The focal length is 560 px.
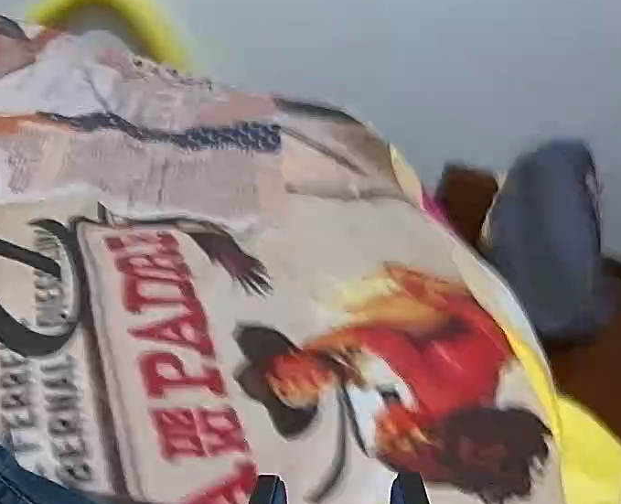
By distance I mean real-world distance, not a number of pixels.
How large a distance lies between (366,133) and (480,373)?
0.340m

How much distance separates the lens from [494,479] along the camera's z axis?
232 millimetres

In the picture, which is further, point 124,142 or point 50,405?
point 124,142

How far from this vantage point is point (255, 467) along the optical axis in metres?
0.210

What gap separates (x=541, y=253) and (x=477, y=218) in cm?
56.9

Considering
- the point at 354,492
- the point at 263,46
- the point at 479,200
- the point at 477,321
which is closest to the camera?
the point at 354,492

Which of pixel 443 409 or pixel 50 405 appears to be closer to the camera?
pixel 50 405

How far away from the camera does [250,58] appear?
121.6 centimetres

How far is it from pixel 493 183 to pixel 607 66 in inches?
31.79

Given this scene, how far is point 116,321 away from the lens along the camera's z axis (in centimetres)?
23.3

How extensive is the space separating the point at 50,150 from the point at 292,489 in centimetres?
30.3

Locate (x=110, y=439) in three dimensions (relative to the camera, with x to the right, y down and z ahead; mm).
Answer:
(-75, 66, 189)

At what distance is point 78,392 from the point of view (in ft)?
0.648

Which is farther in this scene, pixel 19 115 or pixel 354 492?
pixel 19 115

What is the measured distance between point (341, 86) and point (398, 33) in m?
0.180

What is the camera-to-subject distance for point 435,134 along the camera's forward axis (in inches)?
52.09

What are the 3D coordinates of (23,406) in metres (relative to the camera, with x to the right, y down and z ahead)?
(-0.108, 0.054, 0.185)

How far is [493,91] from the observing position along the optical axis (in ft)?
4.116

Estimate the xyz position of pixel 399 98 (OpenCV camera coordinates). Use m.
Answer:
(0.201, -0.363, 1.273)

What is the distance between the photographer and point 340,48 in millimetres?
1202

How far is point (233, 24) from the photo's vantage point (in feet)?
3.828

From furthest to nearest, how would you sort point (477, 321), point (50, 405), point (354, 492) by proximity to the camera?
point (477, 321)
point (354, 492)
point (50, 405)
